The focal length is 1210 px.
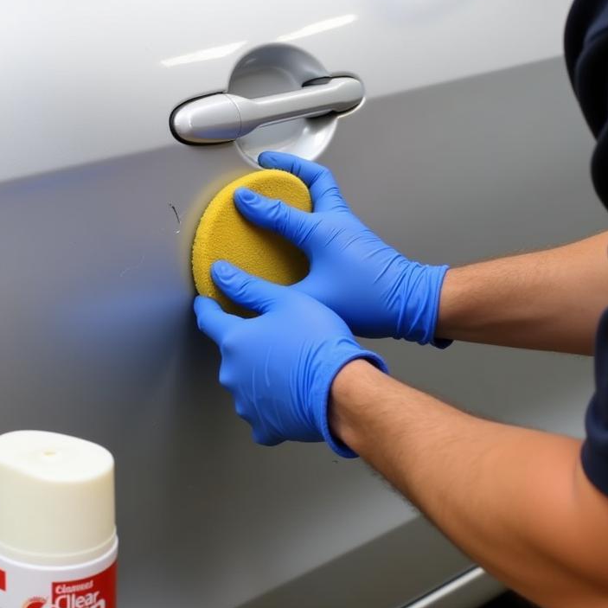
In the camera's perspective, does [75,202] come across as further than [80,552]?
Yes

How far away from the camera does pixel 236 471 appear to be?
4.25 feet

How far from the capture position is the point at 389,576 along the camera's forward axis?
5.04 feet

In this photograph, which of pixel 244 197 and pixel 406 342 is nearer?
pixel 244 197

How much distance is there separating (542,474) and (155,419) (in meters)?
0.44

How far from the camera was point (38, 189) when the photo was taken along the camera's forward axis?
1.02m

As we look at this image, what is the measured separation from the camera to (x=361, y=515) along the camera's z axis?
4.82 ft

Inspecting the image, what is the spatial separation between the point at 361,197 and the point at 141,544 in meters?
0.44

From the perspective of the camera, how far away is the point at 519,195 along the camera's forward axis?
152cm

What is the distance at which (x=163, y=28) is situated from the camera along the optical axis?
1.13 metres

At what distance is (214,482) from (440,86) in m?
0.50

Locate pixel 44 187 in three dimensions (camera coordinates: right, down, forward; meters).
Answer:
(-0.22, -0.10, 1.03)

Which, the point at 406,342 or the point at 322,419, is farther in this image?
the point at 406,342

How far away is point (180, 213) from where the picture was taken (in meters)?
1.14

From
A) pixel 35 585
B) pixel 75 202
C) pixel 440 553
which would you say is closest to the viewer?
pixel 35 585

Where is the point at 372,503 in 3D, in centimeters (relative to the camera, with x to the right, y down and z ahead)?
(8, 24, 148)

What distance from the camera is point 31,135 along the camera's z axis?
1019 millimetres

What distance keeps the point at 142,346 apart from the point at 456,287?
393 millimetres

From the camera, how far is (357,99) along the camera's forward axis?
1270 mm

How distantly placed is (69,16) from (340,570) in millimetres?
734

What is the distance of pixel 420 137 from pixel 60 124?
46cm

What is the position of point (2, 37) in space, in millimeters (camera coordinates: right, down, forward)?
(-258, -228, 1024)

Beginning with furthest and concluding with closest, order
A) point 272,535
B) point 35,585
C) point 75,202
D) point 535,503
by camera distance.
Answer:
1. point 272,535
2. point 75,202
3. point 535,503
4. point 35,585
